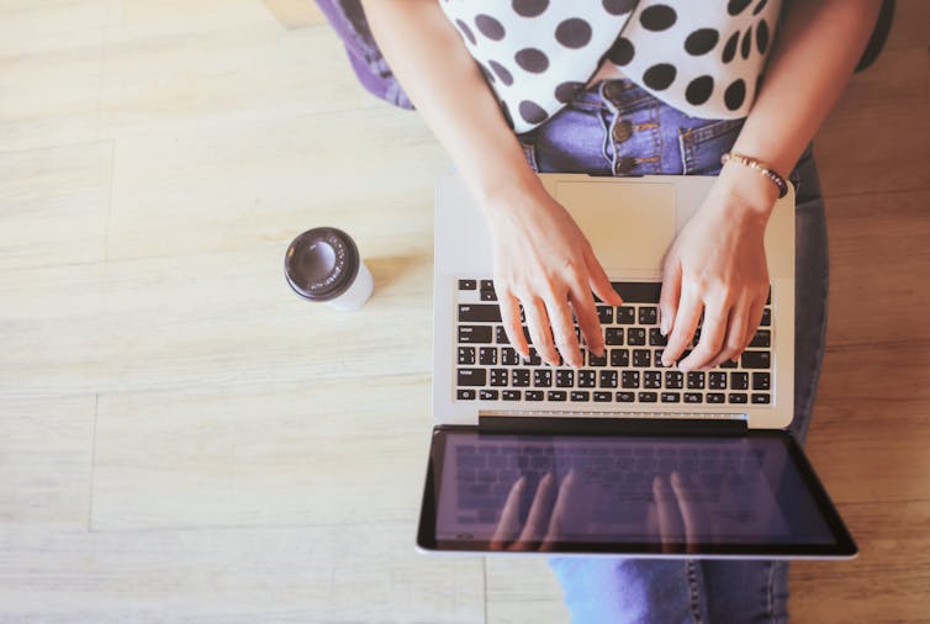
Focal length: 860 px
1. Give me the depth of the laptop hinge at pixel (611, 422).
74.5 cm
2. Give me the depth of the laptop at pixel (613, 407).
74.3 cm
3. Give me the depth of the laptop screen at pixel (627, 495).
71.9 cm
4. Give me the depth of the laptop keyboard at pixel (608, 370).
74.6 cm
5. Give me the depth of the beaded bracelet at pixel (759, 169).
72.5 cm
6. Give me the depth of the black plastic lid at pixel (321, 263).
88.1 cm
